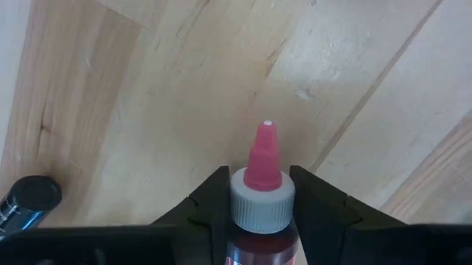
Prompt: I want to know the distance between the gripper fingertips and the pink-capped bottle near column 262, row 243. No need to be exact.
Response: Roughly 3 centimetres

